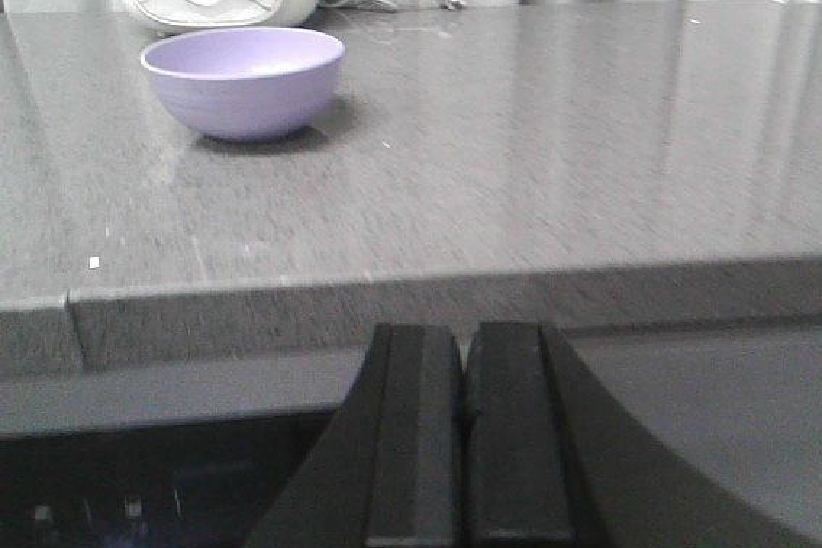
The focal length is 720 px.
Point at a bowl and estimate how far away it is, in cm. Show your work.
Pixel: (255, 83)
Edge pixels: (152, 83), (335, 83)
Apparent size = 335 - 152 = 183 px
Physical size ~ 11.4 cm
Depth = focal length * physical size / apparent size = 720 * 11.4 / 183 = 44.9 cm
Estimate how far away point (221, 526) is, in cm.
41.2
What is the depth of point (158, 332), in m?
0.34
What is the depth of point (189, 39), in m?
0.53
